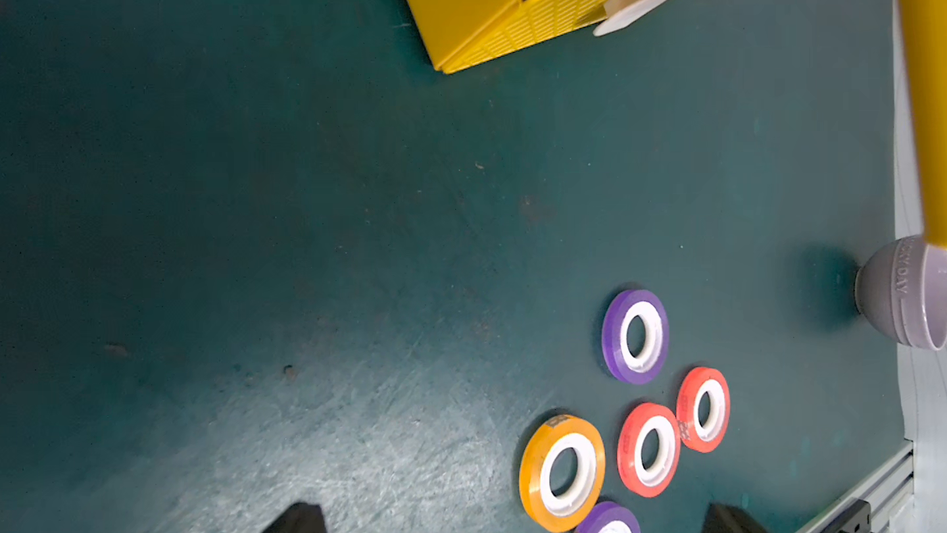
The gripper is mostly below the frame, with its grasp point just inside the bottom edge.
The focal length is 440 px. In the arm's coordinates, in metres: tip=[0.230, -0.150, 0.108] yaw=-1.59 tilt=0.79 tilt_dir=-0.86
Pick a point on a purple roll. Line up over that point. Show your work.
Purple roll: pixel (611, 522)
Where the gripper would land: (370, 426)
Offset right in the image ≈ 0.132 m
Offset up in the image ≈ -0.072 m
Image right, in the arm's axes = (cos(yaw), sin(yaw)) = (cos(-1.59), sin(-1.59)) = (-0.019, -1.000)
Image up, in the arm's axes = (-sin(yaw), cos(yaw)) = (1.000, -0.019)
Move = offset right × image right + offset up × image up = 0.132 × (-0.019, -1.000) + (-0.072) × (1.000, -0.019) = (-0.075, -0.131) m
Target = tip + move = (0.230, -0.150) + (-0.075, -0.131) = (0.155, -0.281) m
Distance to move = √((-0.075)² + (-0.131)²) = 0.151 m
Lined up to begin with (within 0.02 m)? 0.151 ≥ 0.02, so no
